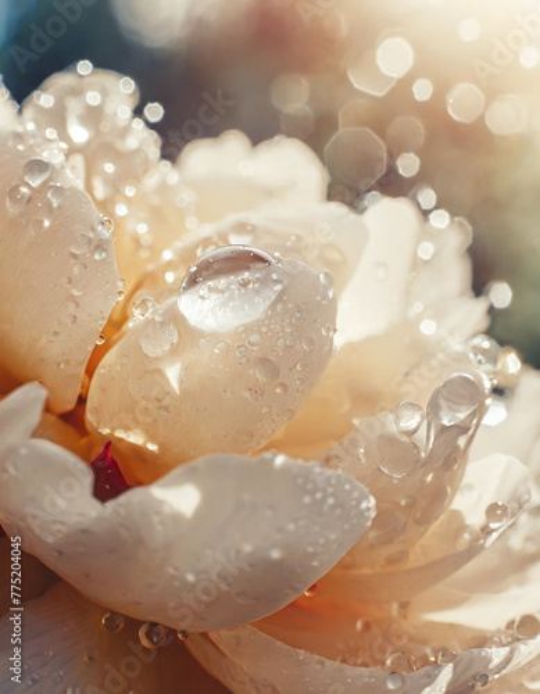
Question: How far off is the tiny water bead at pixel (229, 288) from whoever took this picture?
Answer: Around 3.7 inches

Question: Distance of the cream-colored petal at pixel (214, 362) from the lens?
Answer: Around 3.6 inches

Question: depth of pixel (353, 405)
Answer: Around 4.3 inches

